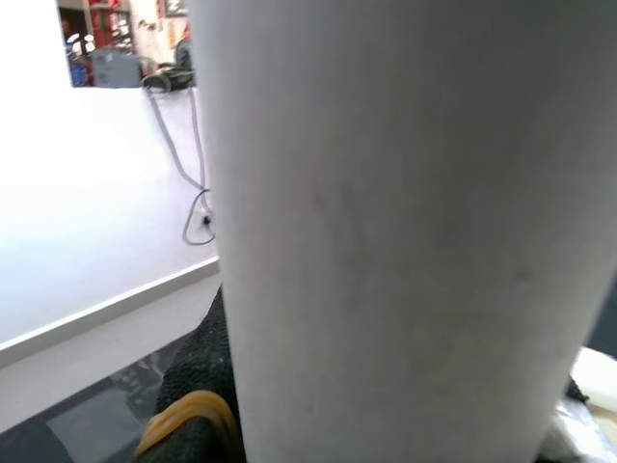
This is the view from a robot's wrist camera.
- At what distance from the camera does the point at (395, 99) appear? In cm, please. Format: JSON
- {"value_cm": 4.8}
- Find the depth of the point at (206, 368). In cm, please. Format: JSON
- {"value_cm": 6.9}
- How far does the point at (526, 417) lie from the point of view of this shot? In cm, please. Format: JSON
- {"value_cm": 6.4}
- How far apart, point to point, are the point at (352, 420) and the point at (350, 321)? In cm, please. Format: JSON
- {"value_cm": 1.8}
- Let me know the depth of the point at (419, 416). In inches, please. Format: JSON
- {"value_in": 2.4}
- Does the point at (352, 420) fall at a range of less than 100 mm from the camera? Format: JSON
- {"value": true}
